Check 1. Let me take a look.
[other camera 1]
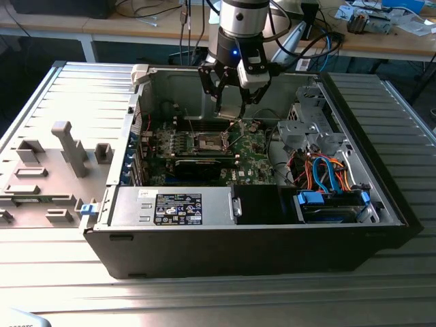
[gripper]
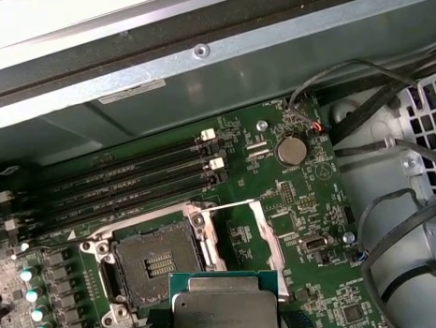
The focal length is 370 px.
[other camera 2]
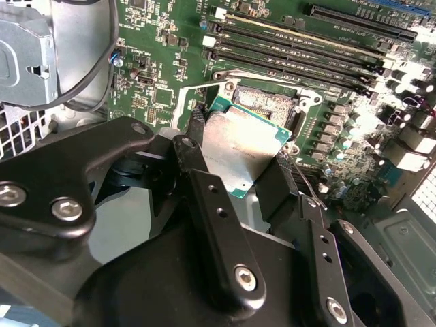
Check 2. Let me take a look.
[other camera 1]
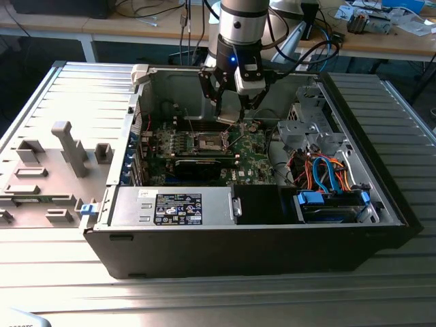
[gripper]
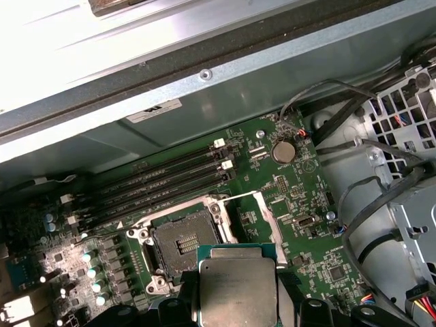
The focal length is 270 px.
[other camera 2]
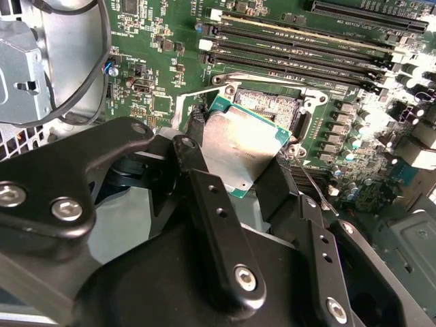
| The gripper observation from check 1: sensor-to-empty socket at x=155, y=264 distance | 261 millimetres. |
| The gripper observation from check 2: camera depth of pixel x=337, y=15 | 108 millimetres. |
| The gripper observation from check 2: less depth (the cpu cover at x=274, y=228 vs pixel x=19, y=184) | Pixel x=19, y=184. |
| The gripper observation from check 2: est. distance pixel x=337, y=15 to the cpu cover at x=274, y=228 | 186 millimetres. |
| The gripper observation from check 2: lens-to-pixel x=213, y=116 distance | 207 millimetres. |
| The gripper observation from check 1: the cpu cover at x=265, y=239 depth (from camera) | 266 millimetres. |
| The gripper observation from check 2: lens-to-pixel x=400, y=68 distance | 217 millimetres. |
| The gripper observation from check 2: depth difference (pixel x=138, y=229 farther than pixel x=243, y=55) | 143 millimetres. |
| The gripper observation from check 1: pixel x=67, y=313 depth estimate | 253 millimetres. |
